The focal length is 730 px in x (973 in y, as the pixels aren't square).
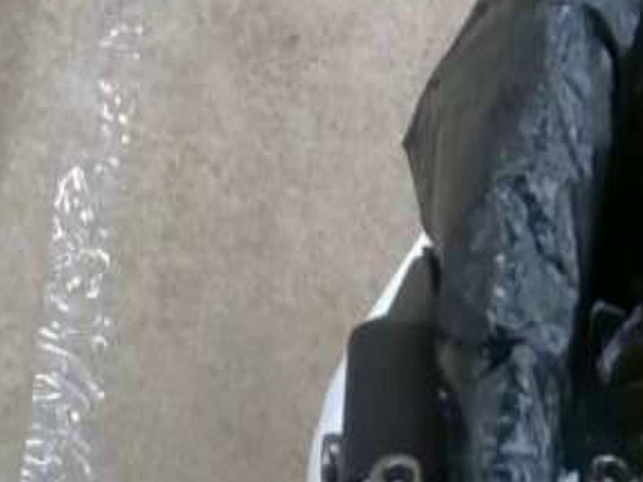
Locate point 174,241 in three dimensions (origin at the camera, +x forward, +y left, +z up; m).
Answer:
(0.533, 0.103, -0.001)

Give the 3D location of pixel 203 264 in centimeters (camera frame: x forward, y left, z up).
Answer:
(52.9, 8.3, -1.3)

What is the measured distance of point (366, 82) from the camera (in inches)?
23.90

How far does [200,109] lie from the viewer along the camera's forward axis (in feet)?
1.900

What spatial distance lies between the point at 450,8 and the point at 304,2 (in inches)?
5.09

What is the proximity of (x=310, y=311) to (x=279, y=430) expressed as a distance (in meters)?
0.071

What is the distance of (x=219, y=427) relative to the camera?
0.485 meters

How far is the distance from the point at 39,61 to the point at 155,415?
234 mm

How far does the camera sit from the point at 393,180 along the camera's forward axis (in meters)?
0.574

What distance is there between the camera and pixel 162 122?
57.0cm

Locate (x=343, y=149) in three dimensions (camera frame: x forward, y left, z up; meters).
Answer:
(0.580, -0.018, 0.053)

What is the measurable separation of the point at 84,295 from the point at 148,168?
0.286 feet

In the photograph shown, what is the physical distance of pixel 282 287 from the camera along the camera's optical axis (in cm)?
52.9

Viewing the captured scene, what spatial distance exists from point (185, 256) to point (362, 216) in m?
0.133

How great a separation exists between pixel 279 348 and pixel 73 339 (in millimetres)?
135

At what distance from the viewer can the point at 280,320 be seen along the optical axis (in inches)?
20.41

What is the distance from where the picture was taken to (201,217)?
0.542m

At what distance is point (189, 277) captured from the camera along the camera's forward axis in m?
0.524
